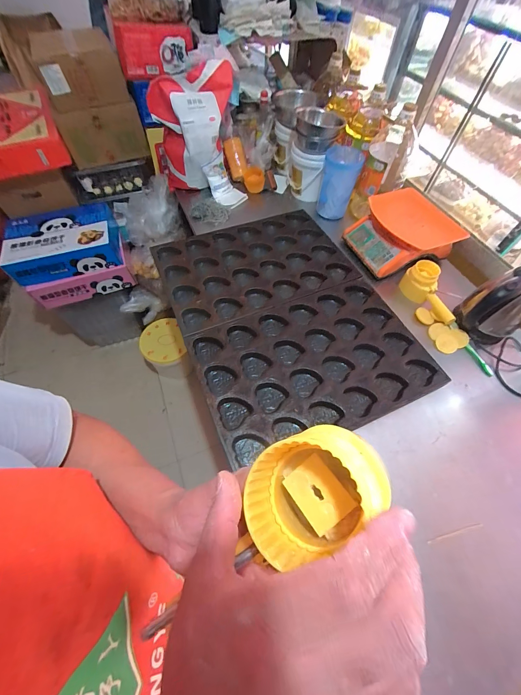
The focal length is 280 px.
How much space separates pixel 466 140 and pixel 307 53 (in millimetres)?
1120

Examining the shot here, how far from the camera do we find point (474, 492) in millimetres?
612

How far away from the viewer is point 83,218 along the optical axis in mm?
1183

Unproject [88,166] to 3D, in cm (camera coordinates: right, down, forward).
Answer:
(-75.5, -80.0, 124.6)

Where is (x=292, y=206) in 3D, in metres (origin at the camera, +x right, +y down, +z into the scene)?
(0.131, -0.573, 1.143)

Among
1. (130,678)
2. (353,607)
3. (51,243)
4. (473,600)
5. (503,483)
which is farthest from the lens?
(51,243)

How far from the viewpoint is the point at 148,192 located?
1.28 meters

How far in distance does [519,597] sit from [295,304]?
31.30 inches

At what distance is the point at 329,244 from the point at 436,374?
563 millimetres

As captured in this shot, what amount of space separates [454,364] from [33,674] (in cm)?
92.9

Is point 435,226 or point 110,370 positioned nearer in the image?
point 435,226

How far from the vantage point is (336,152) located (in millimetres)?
1035

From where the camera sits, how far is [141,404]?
5.642 ft

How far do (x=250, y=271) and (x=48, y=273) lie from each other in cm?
86.7

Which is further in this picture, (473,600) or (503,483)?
(503,483)

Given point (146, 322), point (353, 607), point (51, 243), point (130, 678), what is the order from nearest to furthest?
point (353, 607) < point (130, 678) < point (51, 243) < point (146, 322)

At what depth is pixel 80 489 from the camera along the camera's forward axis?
0.811 feet

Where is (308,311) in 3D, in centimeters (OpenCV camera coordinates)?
(14.7, -10.8, 84.6)

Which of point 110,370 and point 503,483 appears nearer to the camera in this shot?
point 503,483

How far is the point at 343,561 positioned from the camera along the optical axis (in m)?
0.12

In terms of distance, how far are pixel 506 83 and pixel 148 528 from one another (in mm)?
2327

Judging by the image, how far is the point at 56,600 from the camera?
0.19m

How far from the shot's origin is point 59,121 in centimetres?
122.6
